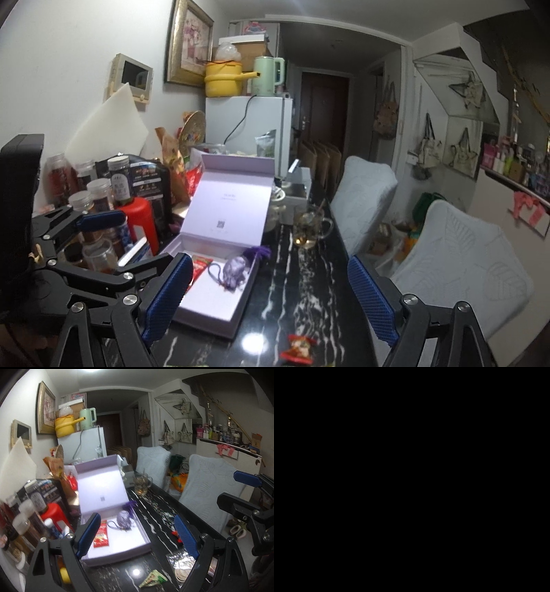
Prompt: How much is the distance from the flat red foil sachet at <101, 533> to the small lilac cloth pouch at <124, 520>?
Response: 107 millimetres.

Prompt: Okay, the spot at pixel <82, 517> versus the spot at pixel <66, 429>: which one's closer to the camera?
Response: The spot at pixel <82, 517>.

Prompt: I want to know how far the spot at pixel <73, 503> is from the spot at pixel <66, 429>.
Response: 797 millimetres.

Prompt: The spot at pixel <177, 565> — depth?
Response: 230 millimetres.

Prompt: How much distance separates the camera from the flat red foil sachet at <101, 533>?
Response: 363 millimetres.

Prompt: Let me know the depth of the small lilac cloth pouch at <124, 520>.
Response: 394 millimetres.

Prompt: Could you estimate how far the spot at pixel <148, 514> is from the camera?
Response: 464 millimetres.

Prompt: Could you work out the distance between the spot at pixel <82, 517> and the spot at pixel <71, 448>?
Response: 847 millimetres.

